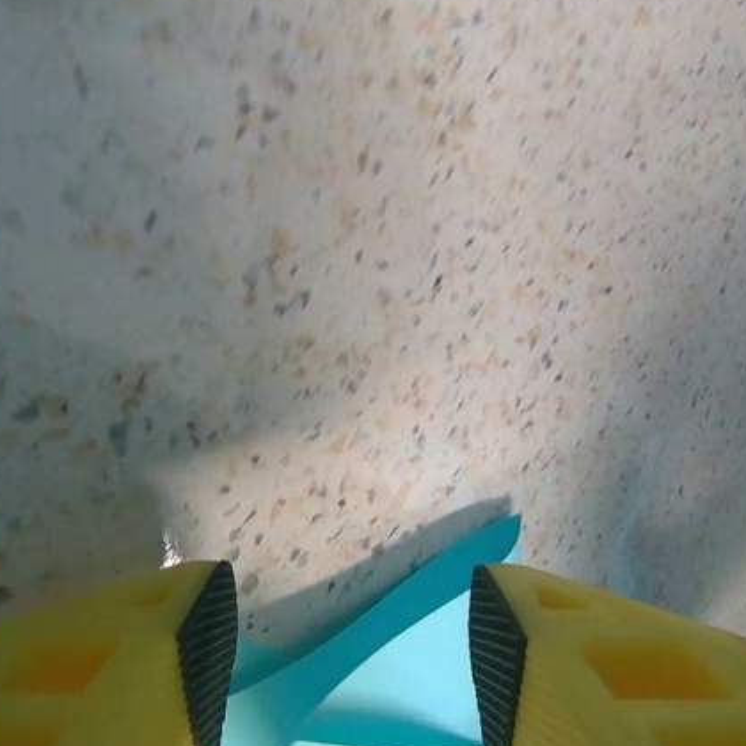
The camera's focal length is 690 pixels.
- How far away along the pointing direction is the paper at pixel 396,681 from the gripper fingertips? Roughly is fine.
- ~2 cm.
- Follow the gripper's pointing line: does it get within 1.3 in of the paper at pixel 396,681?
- No.
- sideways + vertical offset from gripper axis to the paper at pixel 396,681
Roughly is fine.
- Right 1 cm, then down 5 cm.
